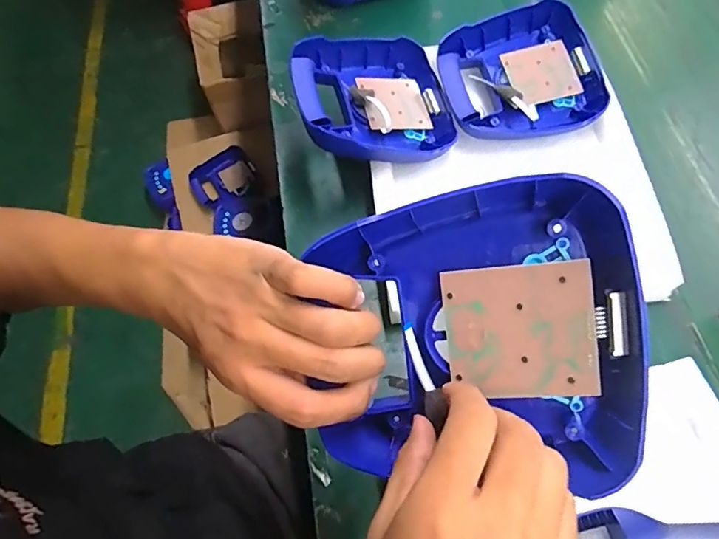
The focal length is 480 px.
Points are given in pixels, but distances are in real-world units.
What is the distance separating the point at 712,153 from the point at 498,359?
523 mm

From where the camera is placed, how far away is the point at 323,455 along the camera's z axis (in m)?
0.46

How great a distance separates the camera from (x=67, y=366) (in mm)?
1254

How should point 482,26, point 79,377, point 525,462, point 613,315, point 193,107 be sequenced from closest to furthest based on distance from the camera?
point 525,462 < point 613,315 < point 482,26 < point 79,377 < point 193,107

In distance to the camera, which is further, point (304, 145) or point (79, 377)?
point (79, 377)

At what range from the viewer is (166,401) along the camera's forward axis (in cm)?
128.6

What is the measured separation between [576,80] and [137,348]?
1208mm

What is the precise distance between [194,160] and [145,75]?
2.170ft

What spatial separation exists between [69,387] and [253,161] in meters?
0.77

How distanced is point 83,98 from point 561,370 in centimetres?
191.2

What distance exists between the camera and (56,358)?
1256 millimetres

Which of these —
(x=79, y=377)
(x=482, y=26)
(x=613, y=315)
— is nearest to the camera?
(x=613, y=315)

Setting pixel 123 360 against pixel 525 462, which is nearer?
pixel 525 462

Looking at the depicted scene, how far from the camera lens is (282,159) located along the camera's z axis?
608 millimetres

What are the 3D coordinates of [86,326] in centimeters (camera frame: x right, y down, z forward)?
(-71.8, 15.1, 127.3)

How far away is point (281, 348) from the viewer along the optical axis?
0.26m

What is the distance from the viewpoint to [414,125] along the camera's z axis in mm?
565

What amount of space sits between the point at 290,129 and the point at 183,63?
1397 millimetres

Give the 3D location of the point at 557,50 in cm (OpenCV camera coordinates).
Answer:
(24.1, -26.6, 58.9)

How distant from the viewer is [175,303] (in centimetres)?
29.5

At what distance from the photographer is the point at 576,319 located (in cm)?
26.3

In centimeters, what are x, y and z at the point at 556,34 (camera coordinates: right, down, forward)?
(24.4, -29.1, 59.9)

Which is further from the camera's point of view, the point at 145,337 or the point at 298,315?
the point at 145,337
